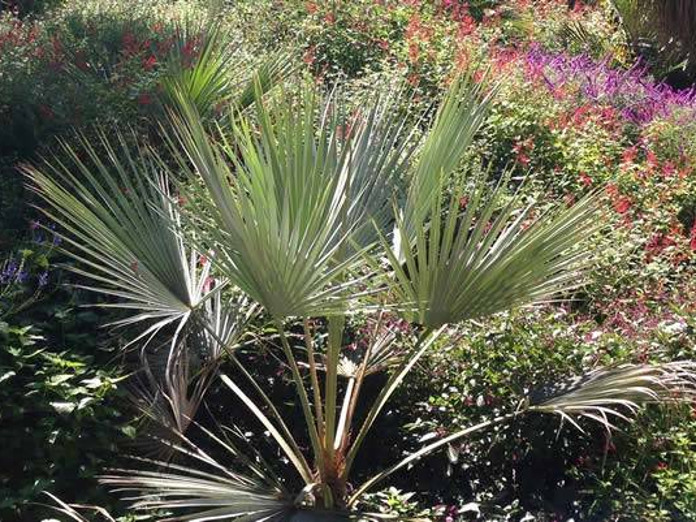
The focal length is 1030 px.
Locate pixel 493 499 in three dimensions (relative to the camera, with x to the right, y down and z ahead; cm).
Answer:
(57, 93, 404)

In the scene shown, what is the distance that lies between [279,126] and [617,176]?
3644mm

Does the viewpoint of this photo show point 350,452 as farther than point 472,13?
No

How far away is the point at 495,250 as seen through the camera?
329 cm

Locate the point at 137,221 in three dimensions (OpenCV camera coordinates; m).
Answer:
(-0.77, -0.14, 3.76)

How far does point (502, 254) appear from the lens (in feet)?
10.7

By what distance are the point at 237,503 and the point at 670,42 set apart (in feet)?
29.7

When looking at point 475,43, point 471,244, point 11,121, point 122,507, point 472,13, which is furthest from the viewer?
point 472,13

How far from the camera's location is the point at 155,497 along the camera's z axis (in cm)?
384

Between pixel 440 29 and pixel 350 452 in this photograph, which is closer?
pixel 350 452

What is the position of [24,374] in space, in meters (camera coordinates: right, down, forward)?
(-1.28, 0.45, 4.07)

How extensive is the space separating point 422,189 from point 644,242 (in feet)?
8.22

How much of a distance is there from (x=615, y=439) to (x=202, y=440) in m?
1.75

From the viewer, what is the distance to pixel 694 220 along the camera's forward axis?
654 cm

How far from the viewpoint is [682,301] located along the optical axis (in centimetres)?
520

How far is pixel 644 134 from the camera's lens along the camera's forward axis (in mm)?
7507

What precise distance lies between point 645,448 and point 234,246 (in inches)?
78.0

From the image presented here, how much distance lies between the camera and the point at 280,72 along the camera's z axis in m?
6.05

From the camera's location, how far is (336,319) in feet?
11.8

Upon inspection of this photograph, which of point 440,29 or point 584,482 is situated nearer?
point 584,482

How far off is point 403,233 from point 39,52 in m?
4.40

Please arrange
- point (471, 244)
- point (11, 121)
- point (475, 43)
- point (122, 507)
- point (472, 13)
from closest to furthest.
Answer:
point (471, 244)
point (122, 507)
point (11, 121)
point (475, 43)
point (472, 13)

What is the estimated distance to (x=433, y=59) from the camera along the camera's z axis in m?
7.92
